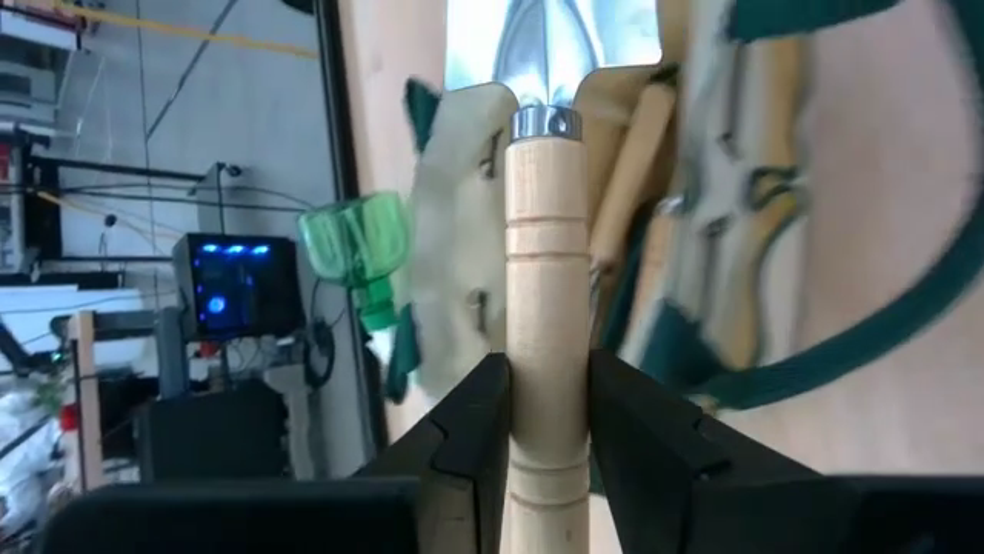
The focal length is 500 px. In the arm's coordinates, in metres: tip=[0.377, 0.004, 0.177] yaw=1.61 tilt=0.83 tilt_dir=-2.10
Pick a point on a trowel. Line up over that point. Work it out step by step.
Trowel: pixel (548, 263)
Going straight down, the gripper lands at: (766, 336)
Offset right in the image ~ 0.009 m, after correcting for the viewing angle (in raw pixels, the point is left of the landing spot)
Offset up in the image ~ 0.023 m
Image right, in the arm's axes = (cos(yaw), sin(yaw)) = (cos(1.61), sin(1.61)) = (-0.039, 0.999)
Image up, in the arm's axes = (-sin(yaw), cos(yaw)) = (-0.999, -0.039)
Move = offset right * image right + offset up * image up = 0.009 * (-0.039, 0.999) + 0.023 * (-0.999, -0.039) = (-0.023, 0.008) m
Goal = tip + move = (0.377, 0.004) + (-0.023, 0.008) = (0.354, 0.012) m
Length of the move = sqrt((-0.023)**2 + 0.008**2) = 0.024 m
Lined up to begin with (within 0.02 m)? 0.024 >= 0.02, so no
